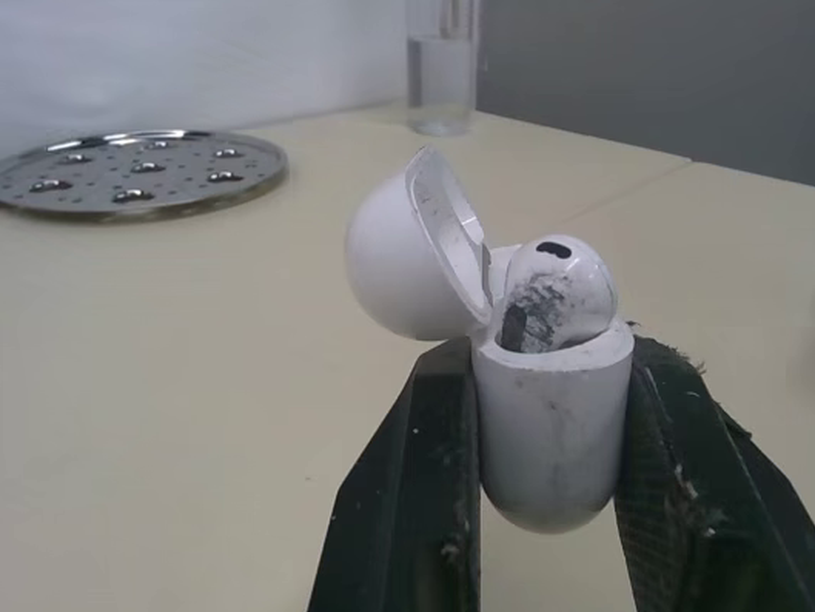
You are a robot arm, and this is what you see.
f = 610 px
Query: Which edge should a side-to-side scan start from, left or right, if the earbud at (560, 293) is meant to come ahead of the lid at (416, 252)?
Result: right
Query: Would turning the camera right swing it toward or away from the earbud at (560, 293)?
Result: toward
